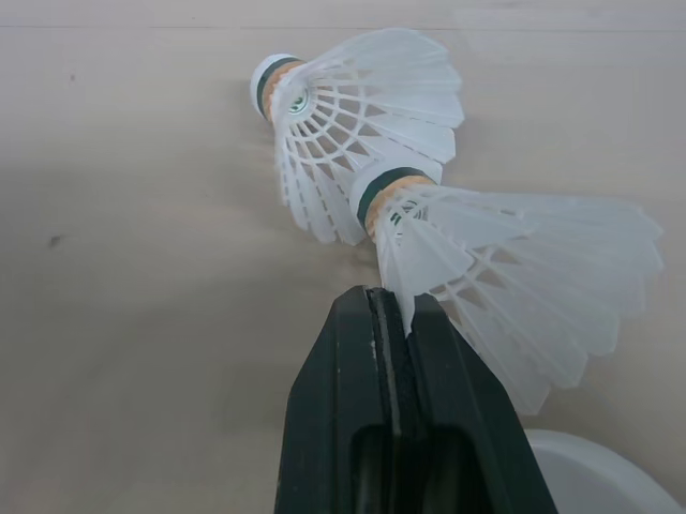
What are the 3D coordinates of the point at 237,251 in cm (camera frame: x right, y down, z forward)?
(-3.5, -0.2, 13.8)

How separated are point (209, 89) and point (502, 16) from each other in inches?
7.00

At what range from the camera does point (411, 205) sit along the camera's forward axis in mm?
115

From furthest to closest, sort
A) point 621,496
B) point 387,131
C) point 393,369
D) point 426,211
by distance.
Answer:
point 387,131 → point 426,211 → point 621,496 → point 393,369

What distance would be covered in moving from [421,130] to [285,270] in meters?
0.07

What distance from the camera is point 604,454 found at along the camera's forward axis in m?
0.09

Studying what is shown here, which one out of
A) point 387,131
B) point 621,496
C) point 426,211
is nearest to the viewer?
point 621,496

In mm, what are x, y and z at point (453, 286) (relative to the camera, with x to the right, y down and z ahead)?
(28, 7, 105)

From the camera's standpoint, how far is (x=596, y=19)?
0.819 ft

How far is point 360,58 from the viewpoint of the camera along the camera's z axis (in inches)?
5.85

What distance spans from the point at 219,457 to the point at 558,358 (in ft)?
0.27

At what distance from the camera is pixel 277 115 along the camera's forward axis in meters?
0.15

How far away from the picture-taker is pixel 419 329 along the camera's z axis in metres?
0.07

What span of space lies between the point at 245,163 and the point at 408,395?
128mm

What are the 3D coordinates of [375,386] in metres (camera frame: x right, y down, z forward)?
(0.005, 0.019, 0.061)

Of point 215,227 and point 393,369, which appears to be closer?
point 393,369

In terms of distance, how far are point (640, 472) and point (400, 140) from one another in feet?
0.37

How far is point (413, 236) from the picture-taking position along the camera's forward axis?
4.09 inches

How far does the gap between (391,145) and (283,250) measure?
52mm

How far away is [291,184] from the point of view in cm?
14.5

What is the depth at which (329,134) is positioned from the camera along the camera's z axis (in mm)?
148

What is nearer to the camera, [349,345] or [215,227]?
[349,345]

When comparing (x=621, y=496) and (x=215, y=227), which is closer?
(x=621, y=496)
